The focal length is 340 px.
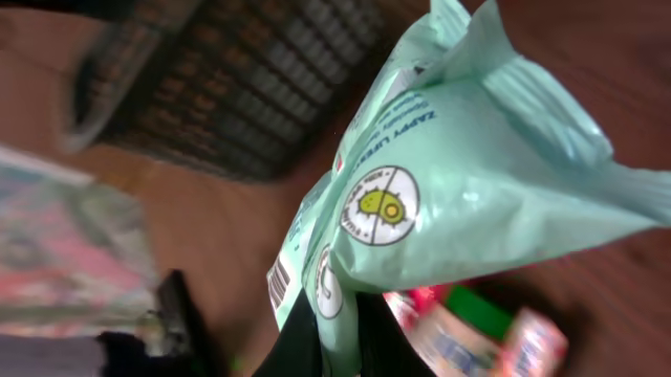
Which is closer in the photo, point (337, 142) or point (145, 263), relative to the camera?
point (337, 142)

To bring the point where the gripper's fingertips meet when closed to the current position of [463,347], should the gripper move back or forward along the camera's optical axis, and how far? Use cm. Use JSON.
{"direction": "forward", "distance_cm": 17.6}

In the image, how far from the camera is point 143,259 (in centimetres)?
102.6

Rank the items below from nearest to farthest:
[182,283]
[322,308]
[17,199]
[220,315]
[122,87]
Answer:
[322,308]
[122,87]
[220,315]
[182,283]
[17,199]

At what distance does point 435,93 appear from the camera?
8.4cm

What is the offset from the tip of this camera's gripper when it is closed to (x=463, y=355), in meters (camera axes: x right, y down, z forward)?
(0.105, 0.100, 0.175)

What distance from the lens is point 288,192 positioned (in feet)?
1.79

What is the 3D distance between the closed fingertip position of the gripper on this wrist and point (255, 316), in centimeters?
44.8

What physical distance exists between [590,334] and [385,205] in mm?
311

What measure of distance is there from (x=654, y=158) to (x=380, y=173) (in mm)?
347

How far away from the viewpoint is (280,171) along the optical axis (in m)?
0.55

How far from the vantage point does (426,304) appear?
34.3 centimetres

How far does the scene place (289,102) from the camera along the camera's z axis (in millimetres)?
474

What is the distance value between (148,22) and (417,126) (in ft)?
2.05

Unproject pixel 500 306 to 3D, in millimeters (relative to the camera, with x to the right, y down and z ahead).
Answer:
(161, 114, 323)

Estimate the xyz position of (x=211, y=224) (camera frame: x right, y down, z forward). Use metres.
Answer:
(-0.228, 0.071, 0.641)

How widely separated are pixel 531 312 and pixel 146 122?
1.367 feet

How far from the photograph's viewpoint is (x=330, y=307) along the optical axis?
0.234 feet

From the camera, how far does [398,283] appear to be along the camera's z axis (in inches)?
3.00

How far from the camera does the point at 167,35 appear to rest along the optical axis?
0.34m

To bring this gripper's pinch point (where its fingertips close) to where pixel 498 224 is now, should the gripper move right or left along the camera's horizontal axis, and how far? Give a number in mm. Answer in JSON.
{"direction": "right", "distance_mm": 33}

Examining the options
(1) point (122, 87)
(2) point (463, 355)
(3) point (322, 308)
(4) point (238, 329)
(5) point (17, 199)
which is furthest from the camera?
(5) point (17, 199)

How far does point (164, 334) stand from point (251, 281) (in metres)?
0.18

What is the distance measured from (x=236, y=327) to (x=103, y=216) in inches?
24.40

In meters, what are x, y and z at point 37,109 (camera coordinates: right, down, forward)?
(-0.623, -0.164, 0.710)

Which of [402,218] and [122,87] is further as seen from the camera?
[122,87]

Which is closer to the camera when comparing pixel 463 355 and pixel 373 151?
pixel 373 151
